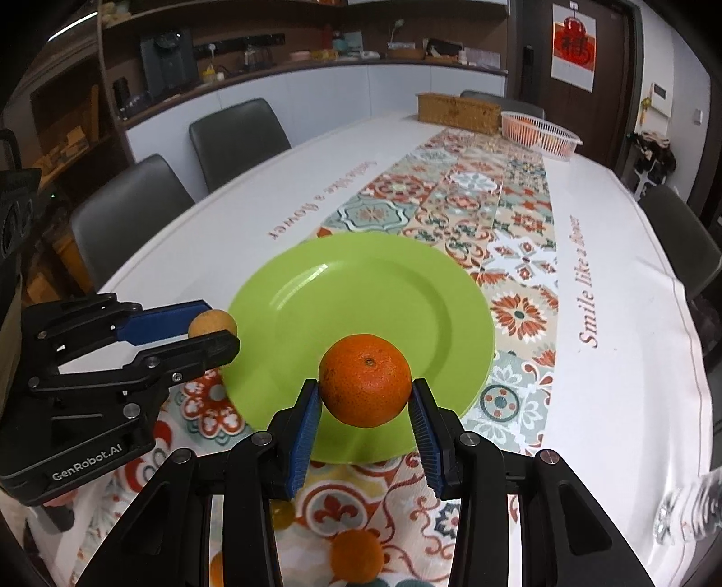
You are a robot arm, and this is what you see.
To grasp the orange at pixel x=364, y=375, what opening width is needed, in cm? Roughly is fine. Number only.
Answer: 4
